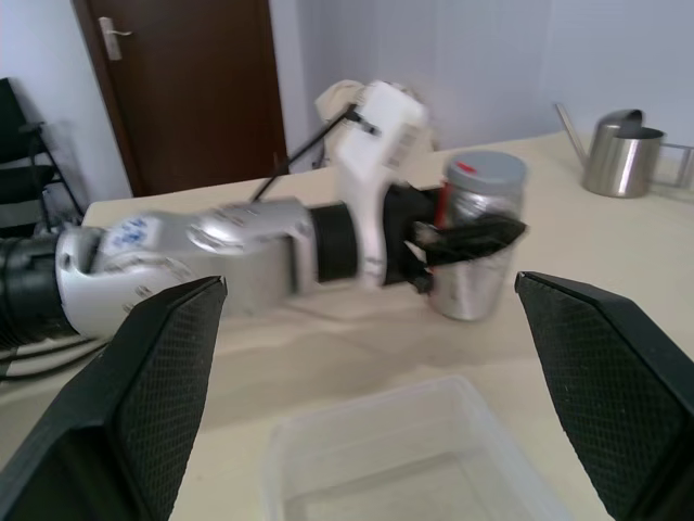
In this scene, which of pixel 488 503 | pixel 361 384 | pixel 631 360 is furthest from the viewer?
pixel 361 384

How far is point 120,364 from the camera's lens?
2.48 inches

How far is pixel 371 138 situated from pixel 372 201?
3.3cm

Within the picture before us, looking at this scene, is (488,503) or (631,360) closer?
(631,360)

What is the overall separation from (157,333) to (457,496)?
0.194 m

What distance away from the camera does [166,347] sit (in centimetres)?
6.9

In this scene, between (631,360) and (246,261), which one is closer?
(631,360)

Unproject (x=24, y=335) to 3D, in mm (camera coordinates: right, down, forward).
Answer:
(-162, 39, 218)

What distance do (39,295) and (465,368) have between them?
24.7 centimetres

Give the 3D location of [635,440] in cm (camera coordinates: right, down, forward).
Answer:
(4.4, 2.7, 6.3)

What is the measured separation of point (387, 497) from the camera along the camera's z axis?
0.693 feet

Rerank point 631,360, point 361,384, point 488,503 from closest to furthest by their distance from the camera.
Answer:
point 631,360 → point 488,503 → point 361,384

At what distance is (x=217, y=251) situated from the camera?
21.7 centimetres

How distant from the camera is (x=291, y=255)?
0.236 metres

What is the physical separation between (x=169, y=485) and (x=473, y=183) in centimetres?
24.4

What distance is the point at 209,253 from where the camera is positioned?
216mm

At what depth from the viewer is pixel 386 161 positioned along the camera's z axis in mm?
224

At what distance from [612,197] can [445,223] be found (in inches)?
13.48

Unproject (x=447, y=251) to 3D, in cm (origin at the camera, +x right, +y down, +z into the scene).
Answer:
(6.4, -0.5, 25.8)

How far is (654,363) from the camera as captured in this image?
0.062 m

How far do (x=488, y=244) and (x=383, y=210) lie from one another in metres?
0.069

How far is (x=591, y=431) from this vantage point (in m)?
0.074
